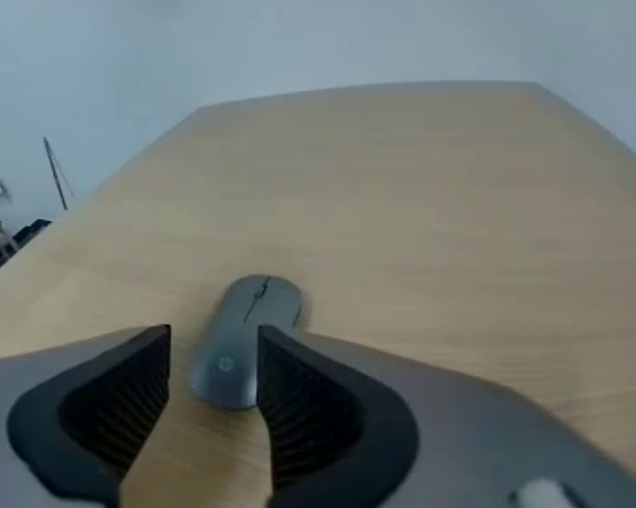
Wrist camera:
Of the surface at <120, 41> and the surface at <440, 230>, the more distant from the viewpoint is the surface at <120, 41>.
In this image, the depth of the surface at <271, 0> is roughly 488 mm.
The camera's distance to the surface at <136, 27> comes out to 502 mm.
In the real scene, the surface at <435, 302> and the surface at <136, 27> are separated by 975 mm, point to point.
